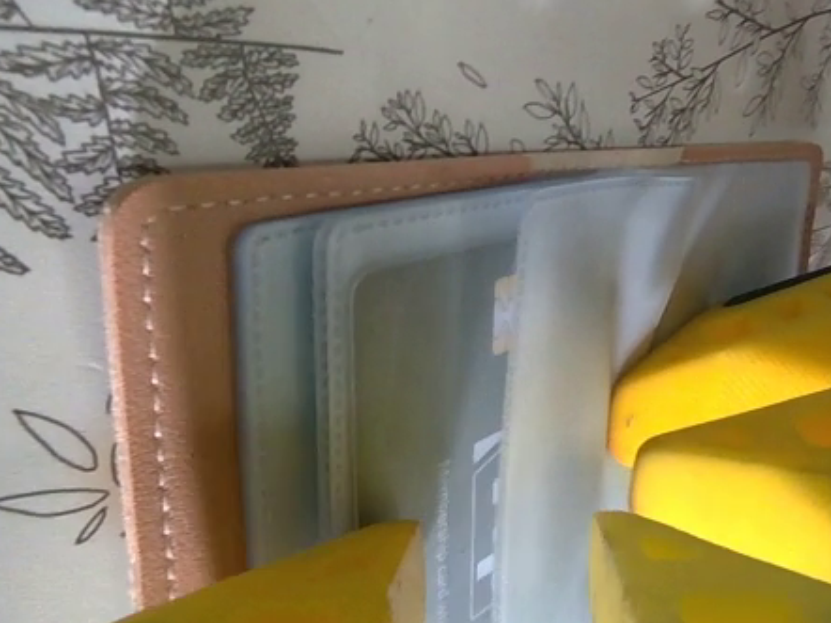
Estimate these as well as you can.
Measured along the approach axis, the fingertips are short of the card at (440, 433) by 1.6 cm.
